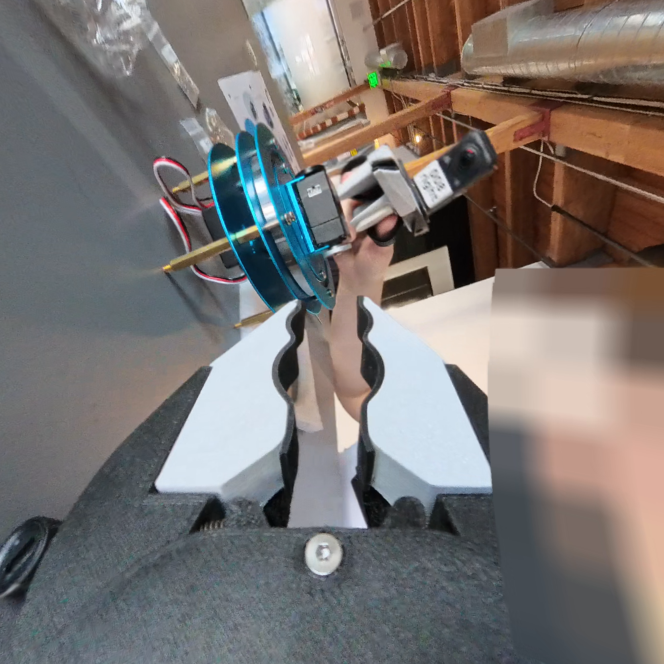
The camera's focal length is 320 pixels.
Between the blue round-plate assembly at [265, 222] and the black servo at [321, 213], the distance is 42 mm.
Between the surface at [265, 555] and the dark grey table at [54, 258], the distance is 133 mm.
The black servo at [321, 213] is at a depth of 192 mm.
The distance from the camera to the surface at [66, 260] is 125 mm.
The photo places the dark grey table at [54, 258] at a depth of 120 mm.
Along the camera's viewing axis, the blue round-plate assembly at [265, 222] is 164 mm out.
